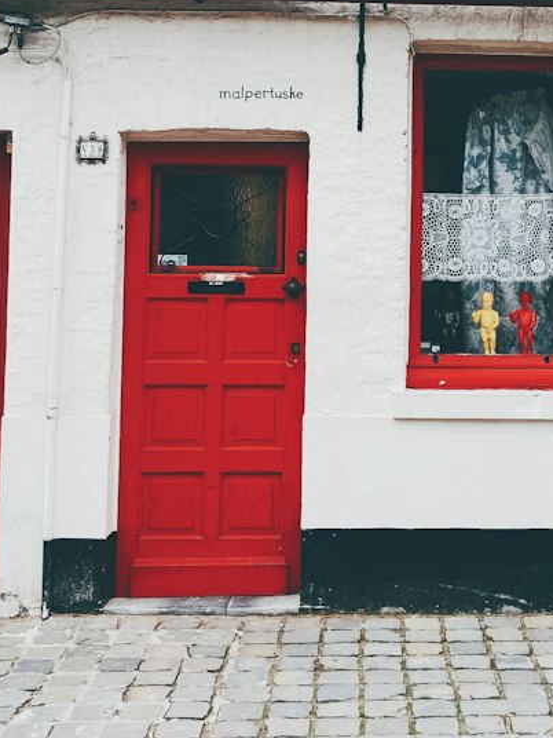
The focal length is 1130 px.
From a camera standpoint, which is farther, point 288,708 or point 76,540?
point 76,540

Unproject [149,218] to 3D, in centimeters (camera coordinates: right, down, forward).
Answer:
(-73, -88, 665)

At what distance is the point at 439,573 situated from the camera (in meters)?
6.43

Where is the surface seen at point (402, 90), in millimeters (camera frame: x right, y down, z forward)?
(695, -1559, 6202)

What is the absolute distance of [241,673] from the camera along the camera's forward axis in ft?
18.7

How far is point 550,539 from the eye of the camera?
20.8 ft

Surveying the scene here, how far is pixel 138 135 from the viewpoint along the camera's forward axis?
6495 mm

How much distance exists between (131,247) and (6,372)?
3.11 feet

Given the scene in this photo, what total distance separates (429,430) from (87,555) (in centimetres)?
197

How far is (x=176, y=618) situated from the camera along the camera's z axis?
6502 millimetres

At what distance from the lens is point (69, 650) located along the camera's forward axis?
20.1 ft

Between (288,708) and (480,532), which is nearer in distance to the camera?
(288,708)

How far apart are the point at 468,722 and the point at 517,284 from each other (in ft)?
8.27

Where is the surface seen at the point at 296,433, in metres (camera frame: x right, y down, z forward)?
(0.13, 0.35, 6.69)

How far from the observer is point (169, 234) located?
22.0 feet

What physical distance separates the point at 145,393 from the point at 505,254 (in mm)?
2209

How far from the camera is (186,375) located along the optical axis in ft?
21.9

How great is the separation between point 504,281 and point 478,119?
972 millimetres

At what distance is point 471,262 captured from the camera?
6524mm

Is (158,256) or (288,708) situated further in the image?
(158,256)

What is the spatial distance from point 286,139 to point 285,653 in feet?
8.96
